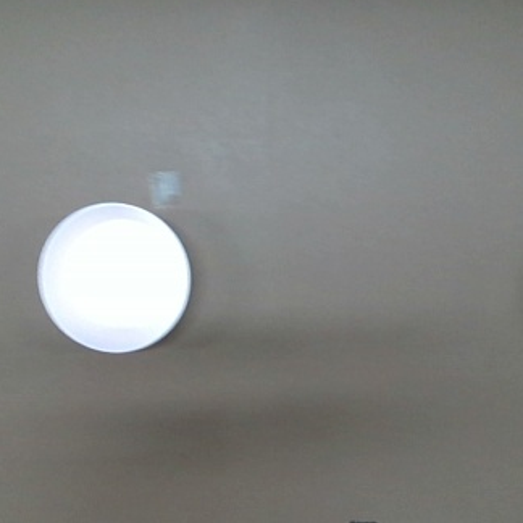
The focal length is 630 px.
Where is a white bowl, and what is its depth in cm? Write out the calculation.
Pixel: (112, 262)
Opposite edges: (113, 204), (113, 352)
Apparent span = 352 − 204 = 148 px
Physical span ≈ 12.1 cm
Distance = focal length × physical span / apparent span = 630 × 12.1 / 148 = 51.5 cm
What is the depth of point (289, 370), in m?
0.54
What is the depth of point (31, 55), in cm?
52.5
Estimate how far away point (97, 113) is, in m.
0.53
